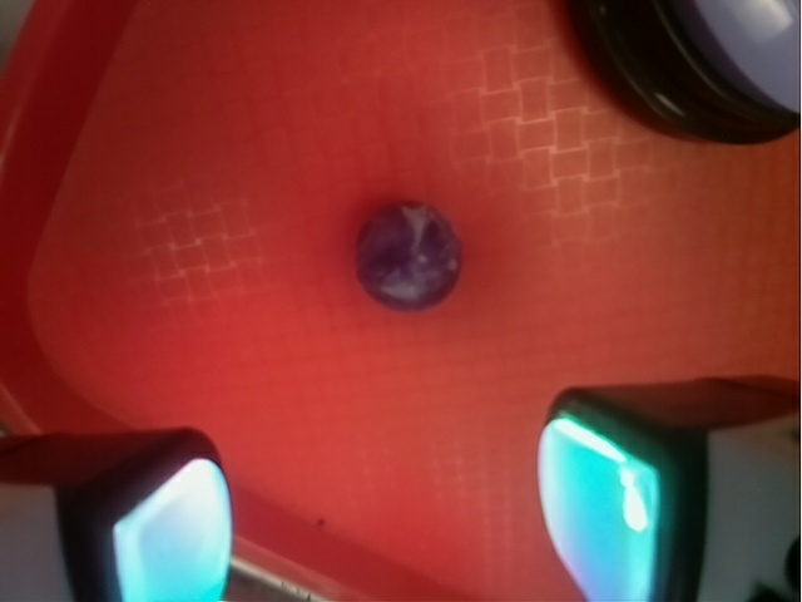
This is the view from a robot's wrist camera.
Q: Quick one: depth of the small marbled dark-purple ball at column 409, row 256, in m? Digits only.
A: 0.095
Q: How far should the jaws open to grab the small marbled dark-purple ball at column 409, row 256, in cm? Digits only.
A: 2.5
